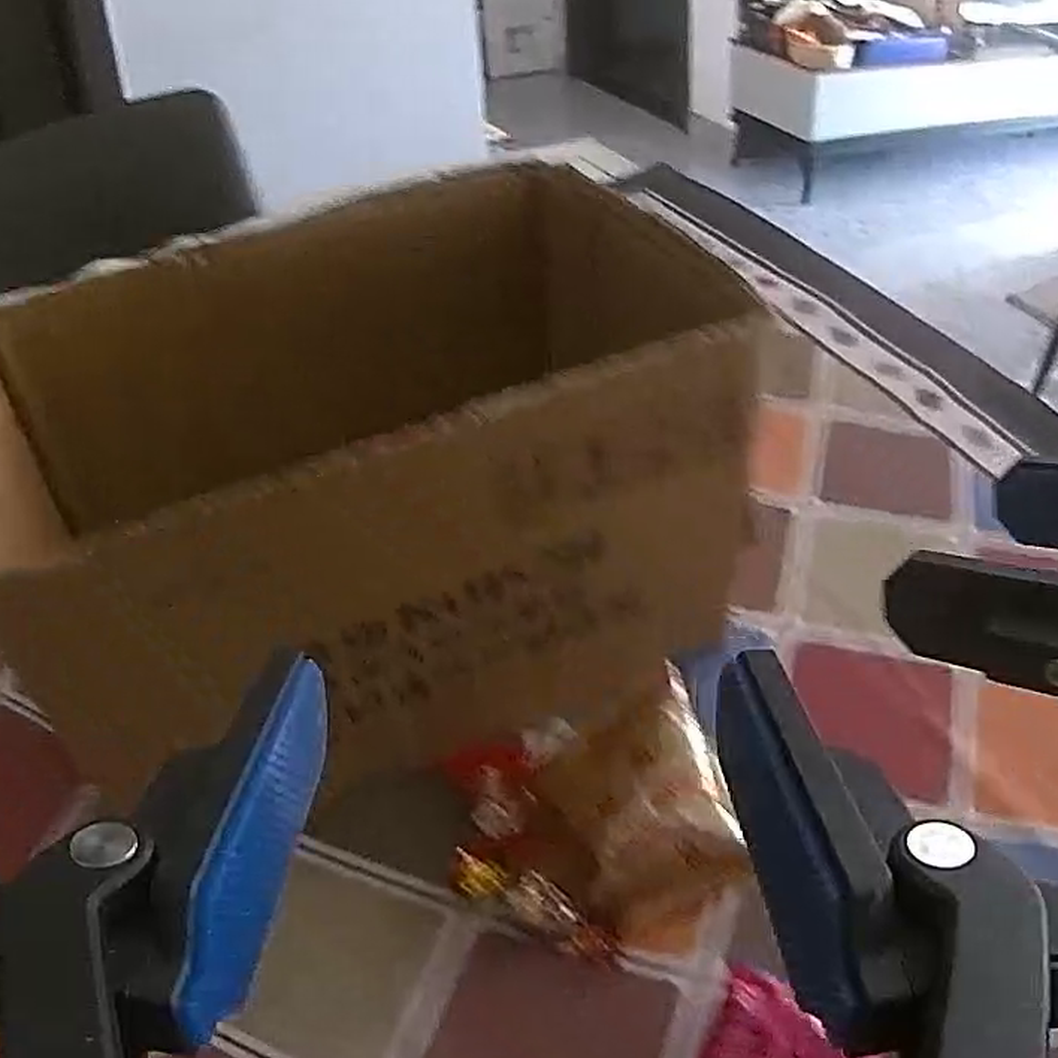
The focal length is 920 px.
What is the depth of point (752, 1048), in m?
0.201
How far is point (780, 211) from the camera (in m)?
2.394
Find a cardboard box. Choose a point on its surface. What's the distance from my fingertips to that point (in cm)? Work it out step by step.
Where the fingertips would meet: pixel (517, 675), depth ≈ 13.1 cm
Cardboard box: pixel (435, 435), depth ≈ 21.9 cm
Ahead = object depth − fingertip depth = 21.9 − 13.1 = 8.8 cm
Right of the fingertips ≈ -2.0 cm
Down from the fingertips ≈ -3.5 cm
Straight-line distance = √(ahead² + right² + down²) = √(8.8² + (-2.0)² + (-3.5)²) = 9.7 cm
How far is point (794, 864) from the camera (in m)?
0.082
